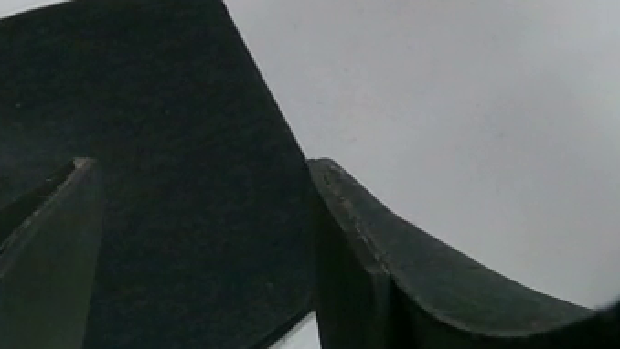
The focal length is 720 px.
Input: By how much, and which way, is the point near (2,119) off to the side of the gripper? (in mm)
Output: 88 millimetres left, more or less.
Input: Say the depth of the point near (2,119). (in mm)
Output: That's 301 millimetres.
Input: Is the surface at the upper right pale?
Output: Yes, the surface at the upper right is pale.
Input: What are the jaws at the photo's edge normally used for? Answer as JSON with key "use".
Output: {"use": "gripping objects"}
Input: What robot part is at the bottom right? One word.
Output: Gripper
